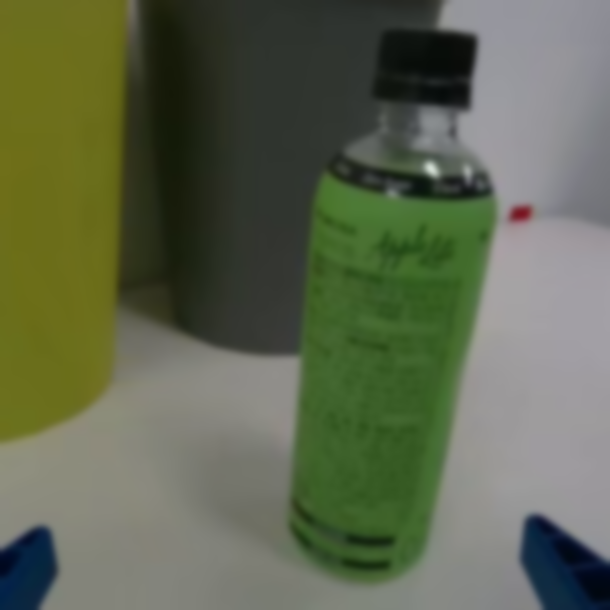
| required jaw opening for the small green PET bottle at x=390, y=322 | 6.0 cm |
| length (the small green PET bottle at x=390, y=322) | 20.1 cm |
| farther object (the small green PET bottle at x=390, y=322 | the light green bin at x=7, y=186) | The light green bin |
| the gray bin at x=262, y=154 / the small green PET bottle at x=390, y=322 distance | 20.5 cm |
